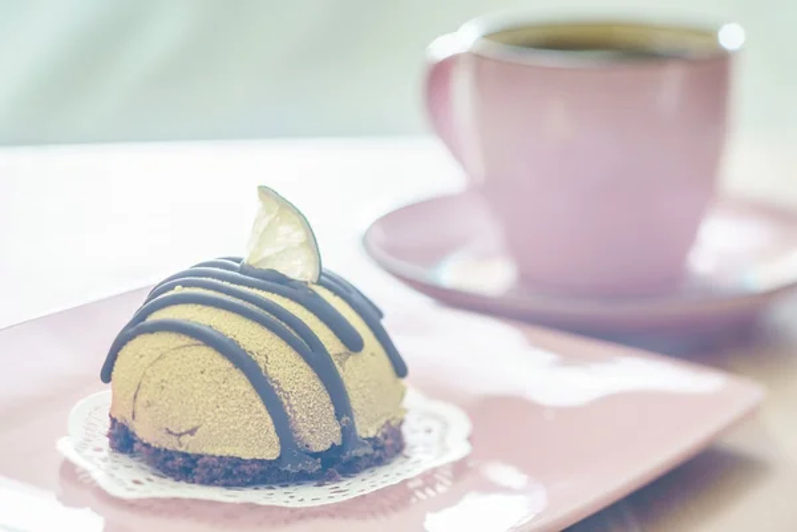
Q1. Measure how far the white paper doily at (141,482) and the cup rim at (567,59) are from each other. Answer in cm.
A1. I'd say 21.4 cm.

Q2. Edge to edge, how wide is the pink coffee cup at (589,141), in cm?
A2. My estimate is 8.7 cm.

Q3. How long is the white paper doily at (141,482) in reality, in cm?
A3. I make the white paper doily at (141,482) about 9.8 cm.

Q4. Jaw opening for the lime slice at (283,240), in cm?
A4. Roughly 1.9 cm.

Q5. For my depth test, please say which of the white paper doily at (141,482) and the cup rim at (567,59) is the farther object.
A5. The cup rim is the more distant one.

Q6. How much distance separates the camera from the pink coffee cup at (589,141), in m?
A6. It's about 0.600 m away.

